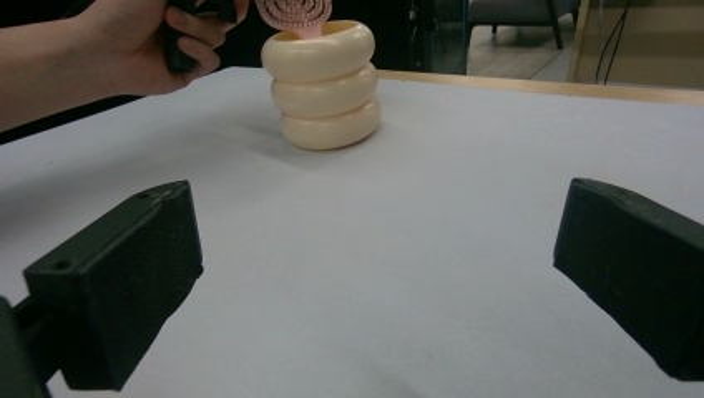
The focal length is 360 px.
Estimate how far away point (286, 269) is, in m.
0.22
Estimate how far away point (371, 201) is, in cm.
26.3
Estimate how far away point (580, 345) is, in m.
0.15
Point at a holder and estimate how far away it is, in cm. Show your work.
Pixel: (324, 82)
Edge pixels: (315, 38), (340, 146)
Apparent size = sqrt((340 - 315)**2 + (146 - 38)**2) = 111 px
Physical size ~ 9.4 cm
Distance from the camera = focal length * physical size / apparent size = 360 * 9.4 / 111 = 30.5 cm
